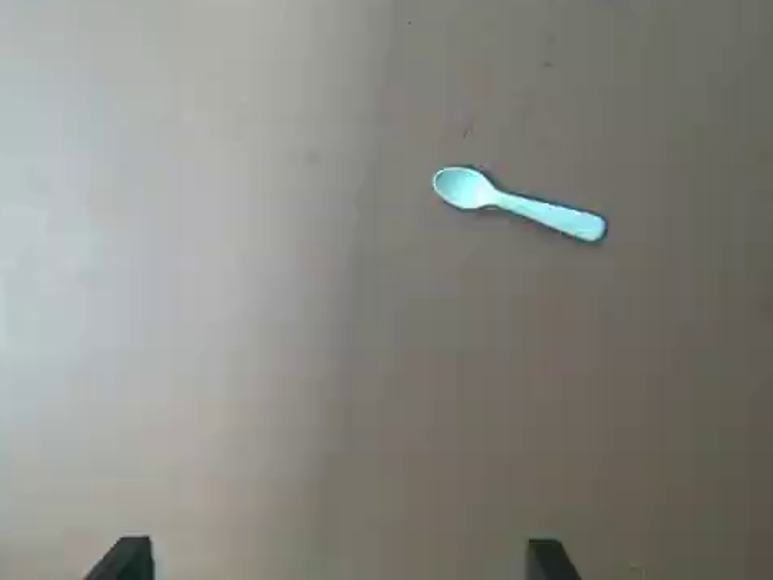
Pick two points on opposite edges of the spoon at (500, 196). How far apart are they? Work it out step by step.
Actual span ≈ 15.9 cm
Endpoints: (432, 179), (605, 224)
Apparent span = √((605 − 432)² + (224 − 179)²) = 179 px
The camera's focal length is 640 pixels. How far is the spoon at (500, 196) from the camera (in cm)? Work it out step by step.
Depth = focal length × actual span ÷ apparent span = 640 × 15.9 ÷ 179 = 56.8 cm
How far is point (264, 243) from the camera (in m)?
0.57
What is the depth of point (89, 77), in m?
0.54
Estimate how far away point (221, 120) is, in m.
0.54
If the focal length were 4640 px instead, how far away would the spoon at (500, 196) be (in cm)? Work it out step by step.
Depth = focal length × actual span ÷ apparent span = 4640 × 15.9 ÷ 179 = 412.2 cm
